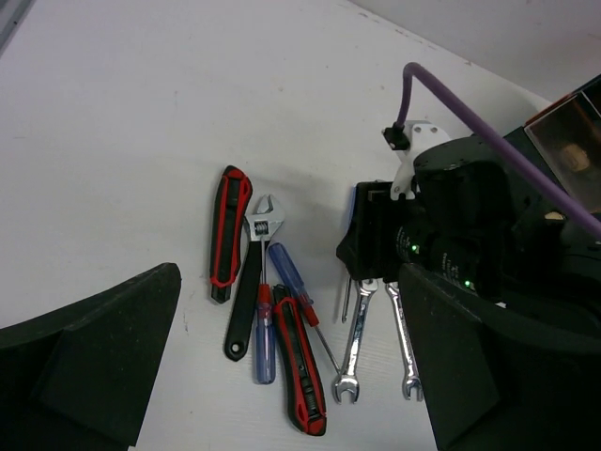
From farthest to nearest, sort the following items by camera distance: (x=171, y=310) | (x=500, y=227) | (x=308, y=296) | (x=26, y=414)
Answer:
(x=308, y=296)
(x=500, y=227)
(x=171, y=310)
(x=26, y=414)

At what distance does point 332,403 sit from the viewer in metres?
0.40

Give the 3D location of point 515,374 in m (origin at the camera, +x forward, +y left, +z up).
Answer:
(0.068, -0.040, -0.027)

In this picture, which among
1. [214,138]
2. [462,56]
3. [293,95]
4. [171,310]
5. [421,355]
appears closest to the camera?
[421,355]

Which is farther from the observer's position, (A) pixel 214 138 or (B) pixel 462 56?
(B) pixel 462 56

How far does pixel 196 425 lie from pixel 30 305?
0.614 ft

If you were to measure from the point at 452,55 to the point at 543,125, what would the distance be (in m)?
0.23

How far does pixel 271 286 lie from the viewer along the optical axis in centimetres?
41.2

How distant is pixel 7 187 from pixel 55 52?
0.17 meters

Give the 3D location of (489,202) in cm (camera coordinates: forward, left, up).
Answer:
(22.4, -11.5, 1.7)

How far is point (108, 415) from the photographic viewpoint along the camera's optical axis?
0.317ft

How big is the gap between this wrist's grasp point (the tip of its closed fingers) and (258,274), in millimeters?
260

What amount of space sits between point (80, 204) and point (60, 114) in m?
0.11

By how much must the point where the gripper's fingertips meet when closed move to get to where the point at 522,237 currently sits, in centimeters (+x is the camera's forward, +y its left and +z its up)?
(8.1, -14.5, 1.2)

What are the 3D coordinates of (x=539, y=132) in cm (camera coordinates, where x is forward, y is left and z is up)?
(54.6, -35.6, 14.8)

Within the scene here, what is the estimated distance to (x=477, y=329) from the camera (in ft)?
0.27

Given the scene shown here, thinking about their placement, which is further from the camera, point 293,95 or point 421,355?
point 293,95

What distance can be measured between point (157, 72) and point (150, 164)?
0.414ft

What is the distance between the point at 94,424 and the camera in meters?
0.09

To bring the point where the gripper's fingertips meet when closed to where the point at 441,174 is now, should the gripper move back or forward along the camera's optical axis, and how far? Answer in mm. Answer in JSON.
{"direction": "forward", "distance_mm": 80}

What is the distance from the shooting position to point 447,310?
0.10 m

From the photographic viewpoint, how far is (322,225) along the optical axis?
46.2 centimetres

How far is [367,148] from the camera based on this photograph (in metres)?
0.53

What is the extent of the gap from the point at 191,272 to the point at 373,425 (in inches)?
10.36

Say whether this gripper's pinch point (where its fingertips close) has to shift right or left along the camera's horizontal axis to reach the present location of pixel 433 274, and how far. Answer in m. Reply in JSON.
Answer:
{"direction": "right", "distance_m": 0.051}

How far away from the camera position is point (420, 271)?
131 millimetres
